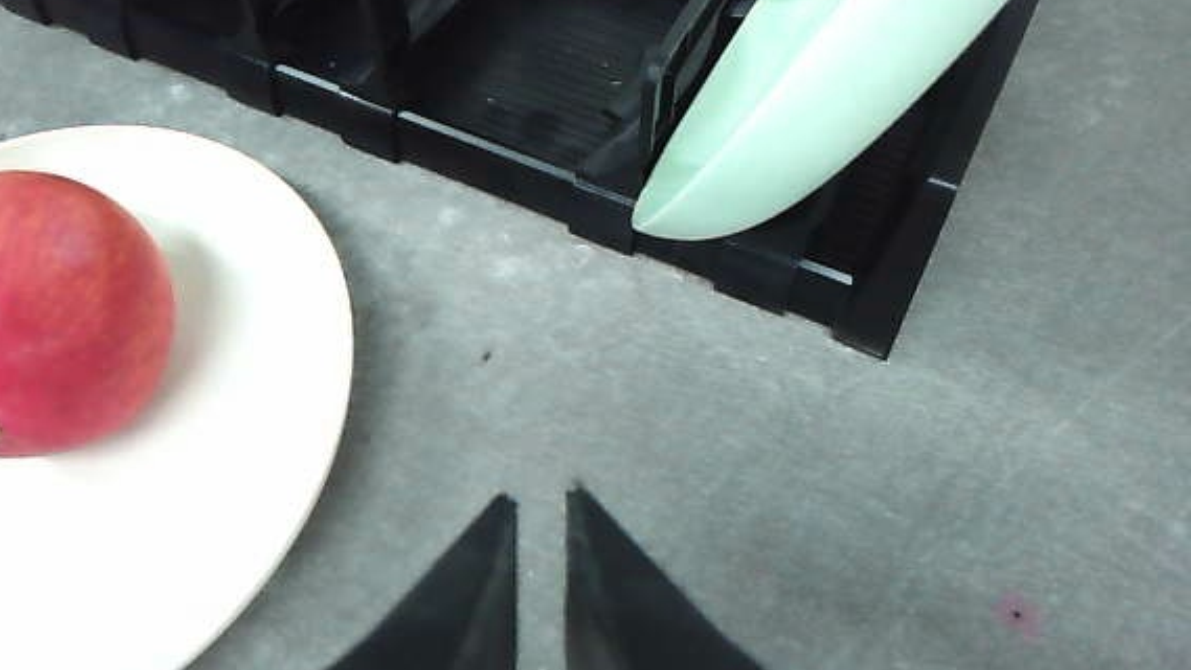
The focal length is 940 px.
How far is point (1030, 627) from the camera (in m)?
0.237
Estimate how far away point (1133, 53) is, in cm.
33.2
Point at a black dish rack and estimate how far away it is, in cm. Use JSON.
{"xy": [490, 49], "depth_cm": 35.7}
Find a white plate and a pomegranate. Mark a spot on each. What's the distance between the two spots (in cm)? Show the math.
White plate: pixel (30, 593), depth ≈ 26.4 cm
Pomegranate: pixel (15, 310), depth ≈ 22.5 cm
Difference across the image ≈ 8.1 cm
Depth difference = 26.4 − 22.5 = 3.9 cm
Total distance = √(difference across the image² + depth difference²) = √(8.1² + 3.9²) = 9.0 cm
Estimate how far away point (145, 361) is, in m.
0.257
